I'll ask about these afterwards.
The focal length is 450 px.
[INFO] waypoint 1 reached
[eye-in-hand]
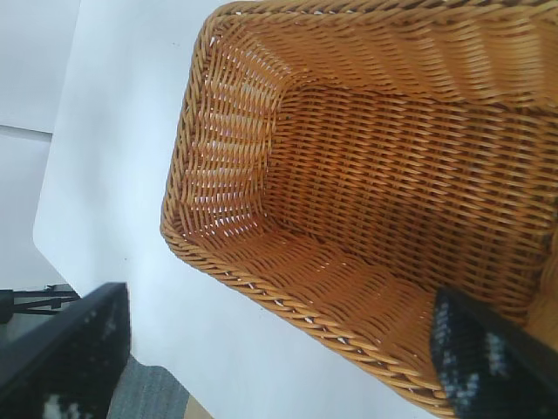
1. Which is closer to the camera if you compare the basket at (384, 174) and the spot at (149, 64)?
basket at (384, 174)
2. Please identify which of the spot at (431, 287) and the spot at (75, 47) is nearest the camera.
spot at (431, 287)
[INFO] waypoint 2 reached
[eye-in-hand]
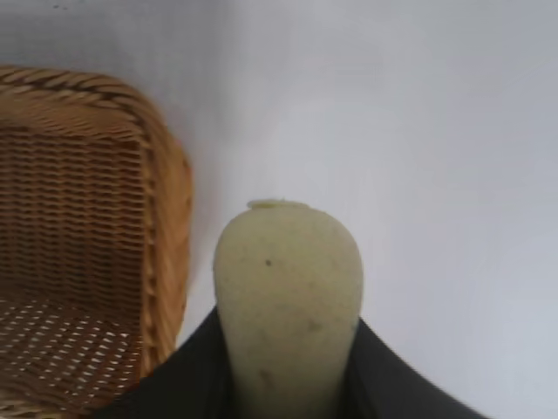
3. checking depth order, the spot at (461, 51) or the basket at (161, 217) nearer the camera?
basket at (161, 217)
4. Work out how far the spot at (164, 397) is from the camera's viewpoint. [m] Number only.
0.068
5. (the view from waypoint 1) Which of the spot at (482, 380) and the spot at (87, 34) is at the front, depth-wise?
spot at (482, 380)
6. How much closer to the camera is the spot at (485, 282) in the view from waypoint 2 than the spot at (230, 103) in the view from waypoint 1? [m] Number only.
0.092
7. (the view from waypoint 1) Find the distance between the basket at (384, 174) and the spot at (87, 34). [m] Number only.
0.506
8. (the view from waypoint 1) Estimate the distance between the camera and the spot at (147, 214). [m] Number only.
0.496
